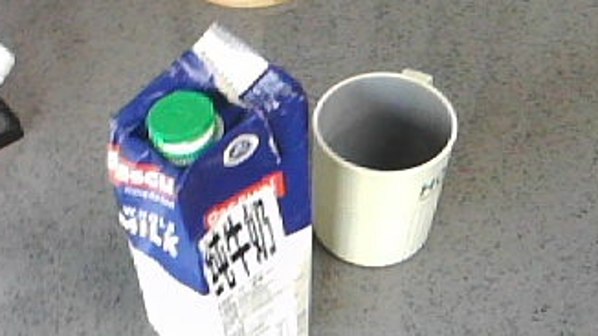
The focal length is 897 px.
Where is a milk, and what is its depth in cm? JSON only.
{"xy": [215, 232], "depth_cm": 42.6}
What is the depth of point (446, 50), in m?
0.70
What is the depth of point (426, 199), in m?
0.53
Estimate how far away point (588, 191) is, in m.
0.60
